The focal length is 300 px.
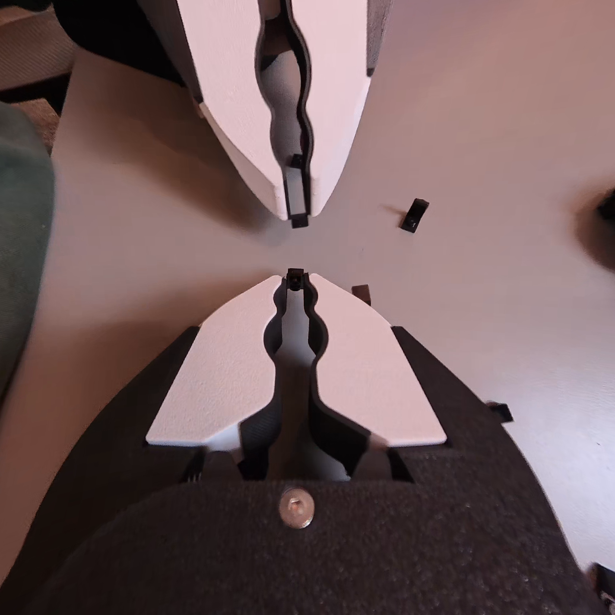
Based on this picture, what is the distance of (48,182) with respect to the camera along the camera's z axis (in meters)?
0.18

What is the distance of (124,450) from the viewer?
0.202 ft

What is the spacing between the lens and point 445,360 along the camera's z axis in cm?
15.0

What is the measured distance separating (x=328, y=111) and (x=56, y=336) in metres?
0.18

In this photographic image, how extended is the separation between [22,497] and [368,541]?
18.0 cm

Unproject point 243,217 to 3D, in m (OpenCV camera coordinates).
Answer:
(-0.039, -0.054, 0.174)

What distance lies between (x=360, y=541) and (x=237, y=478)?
0.078 feet

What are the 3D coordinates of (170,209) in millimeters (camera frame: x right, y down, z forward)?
(-84, -60, 177)

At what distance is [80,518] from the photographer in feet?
0.17

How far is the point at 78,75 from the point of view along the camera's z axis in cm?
20.9

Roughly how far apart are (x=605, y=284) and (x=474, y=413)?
14.4 centimetres

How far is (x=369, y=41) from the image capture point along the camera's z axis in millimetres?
104

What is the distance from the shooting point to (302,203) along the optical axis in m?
0.17

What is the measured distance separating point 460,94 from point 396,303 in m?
0.15

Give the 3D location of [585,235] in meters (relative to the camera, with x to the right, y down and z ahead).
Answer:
(0.146, -0.039, 0.163)

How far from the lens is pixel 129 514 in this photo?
0.05 metres

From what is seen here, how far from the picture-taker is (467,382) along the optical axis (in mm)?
147
